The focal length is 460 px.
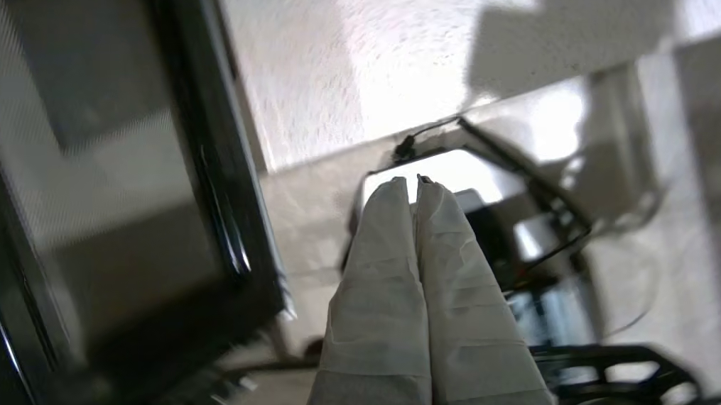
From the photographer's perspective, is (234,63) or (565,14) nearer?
(565,14)

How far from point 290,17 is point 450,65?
0.154m

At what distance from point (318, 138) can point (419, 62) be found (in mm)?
118

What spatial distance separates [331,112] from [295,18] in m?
0.088

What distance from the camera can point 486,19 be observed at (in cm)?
34.9

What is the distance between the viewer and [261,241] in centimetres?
44.8

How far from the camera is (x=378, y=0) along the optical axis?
1.252 ft

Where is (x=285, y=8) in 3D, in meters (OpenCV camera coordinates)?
(-0.067, -0.173, 0.418)

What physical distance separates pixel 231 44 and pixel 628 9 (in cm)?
33.7

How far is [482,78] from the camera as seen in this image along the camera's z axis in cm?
36.0

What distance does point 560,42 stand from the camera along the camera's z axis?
0.331 meters

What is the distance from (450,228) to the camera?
0.101 metres

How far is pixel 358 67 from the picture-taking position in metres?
0.403

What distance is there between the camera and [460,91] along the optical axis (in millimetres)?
370

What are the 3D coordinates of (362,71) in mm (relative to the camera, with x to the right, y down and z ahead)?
(2, -113, 401)

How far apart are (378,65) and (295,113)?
9.6 cm

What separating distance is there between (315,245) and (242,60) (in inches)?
40.92

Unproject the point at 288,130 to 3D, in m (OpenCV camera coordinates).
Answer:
(-0.070, -0.069, 0.448)

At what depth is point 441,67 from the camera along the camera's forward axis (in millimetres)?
372
